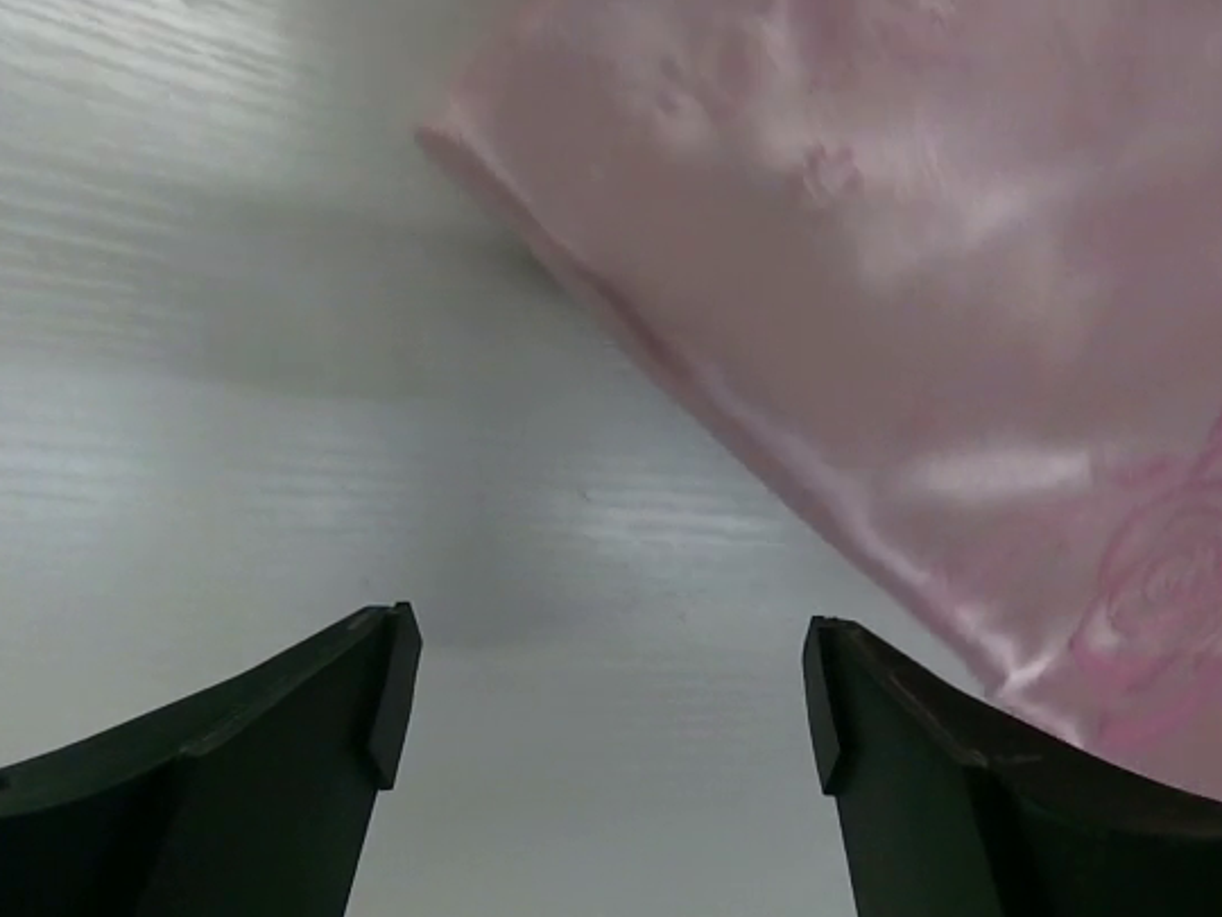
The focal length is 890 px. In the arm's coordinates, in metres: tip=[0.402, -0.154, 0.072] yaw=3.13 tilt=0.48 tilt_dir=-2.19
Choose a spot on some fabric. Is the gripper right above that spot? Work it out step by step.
Fabric: at (994, 259)
Spot straight below the gripper: (547, 505)
Error right in the picture ≈ 0.100 m
Error up in the picture ≈ 0.047 m
Picture right, in the arm's axes = (cos(yaw), sin(yaw)) = (cos(3.13), sin(3.13)) = (-1.000, 0.012)
Picture up, in the arm's axes = (-sin(yaw), cos(yaw)) = (-0.012, -1.000)
Move = error right × picture right + error up × picture up = 0.100 × (-1.000, 0.012) + 0.047 × (-0.012, -1.000) = (-0.101, -0.046) m
New position = tip + move = (0.402, -0.154) + (-0.101, -0.046) = (0.301, -0.200) m
Length of the move = √((-0.101)² + (-0.046)²) = 0.111 m
Lined up (within 0.02 m)? 0.111 ≥ 0.02, so no
